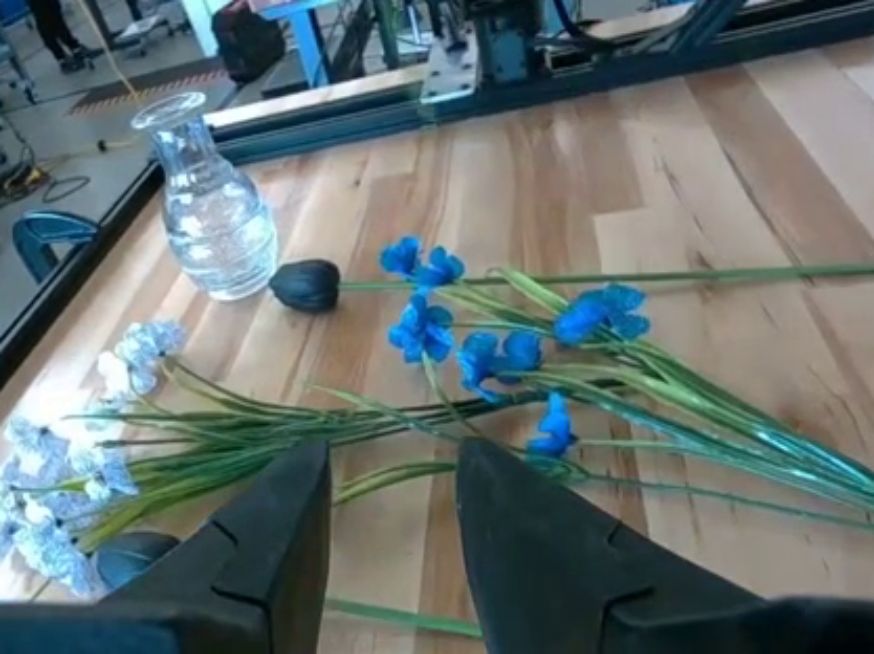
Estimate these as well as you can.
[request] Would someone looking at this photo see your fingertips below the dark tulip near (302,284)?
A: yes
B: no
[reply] A
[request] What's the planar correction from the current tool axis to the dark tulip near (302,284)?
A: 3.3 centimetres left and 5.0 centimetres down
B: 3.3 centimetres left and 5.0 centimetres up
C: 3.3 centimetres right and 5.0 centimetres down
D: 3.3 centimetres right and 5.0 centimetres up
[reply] A
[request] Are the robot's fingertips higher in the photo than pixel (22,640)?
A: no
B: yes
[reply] B
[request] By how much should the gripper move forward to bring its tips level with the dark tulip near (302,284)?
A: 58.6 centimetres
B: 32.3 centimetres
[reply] B
